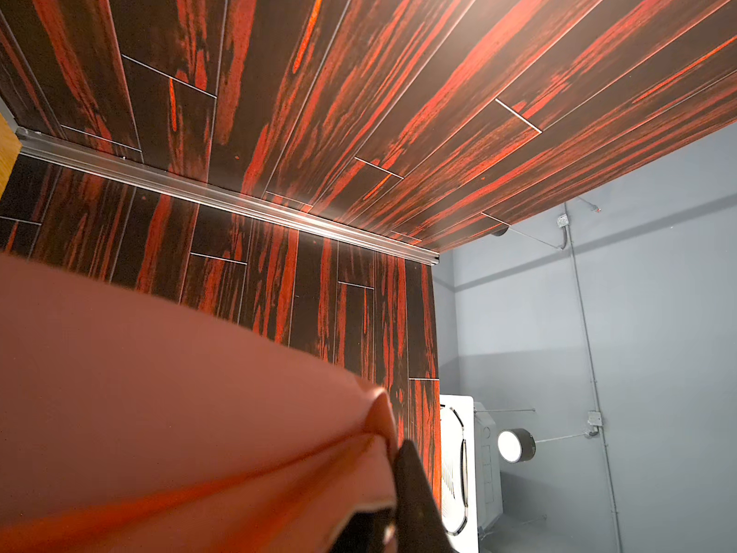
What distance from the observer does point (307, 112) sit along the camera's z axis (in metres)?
0.49

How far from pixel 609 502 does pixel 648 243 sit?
68.82 inches

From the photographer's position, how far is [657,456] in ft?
6.24

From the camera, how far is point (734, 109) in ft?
1.38

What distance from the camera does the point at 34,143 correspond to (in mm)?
588

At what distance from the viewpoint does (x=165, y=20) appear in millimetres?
381

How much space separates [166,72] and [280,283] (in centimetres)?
42.2

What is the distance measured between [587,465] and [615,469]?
18.3 centimetres

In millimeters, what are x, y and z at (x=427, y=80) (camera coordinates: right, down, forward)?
(81, -245, 419)

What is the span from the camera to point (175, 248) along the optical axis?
67.2 cm

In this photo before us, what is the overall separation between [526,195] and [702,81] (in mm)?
293

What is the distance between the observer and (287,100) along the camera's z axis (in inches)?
18.52

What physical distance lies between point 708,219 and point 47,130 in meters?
3.03

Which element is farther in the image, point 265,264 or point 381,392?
point 265,264

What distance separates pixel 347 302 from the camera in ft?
2.73

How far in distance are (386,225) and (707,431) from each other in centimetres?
239.5

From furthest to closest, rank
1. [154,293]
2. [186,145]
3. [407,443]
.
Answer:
[154,293] → [186,145] → [407,443]

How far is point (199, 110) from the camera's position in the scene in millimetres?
505

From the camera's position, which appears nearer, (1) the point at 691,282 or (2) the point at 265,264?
(2) the point at 265,264

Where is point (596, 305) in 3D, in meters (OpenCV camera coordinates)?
(1.800, 0.212, 2.344)

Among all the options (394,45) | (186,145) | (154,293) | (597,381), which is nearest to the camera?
(394,45)

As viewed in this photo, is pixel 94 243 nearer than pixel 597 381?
Yes

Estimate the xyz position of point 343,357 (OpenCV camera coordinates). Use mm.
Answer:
(-59, 191, 788)
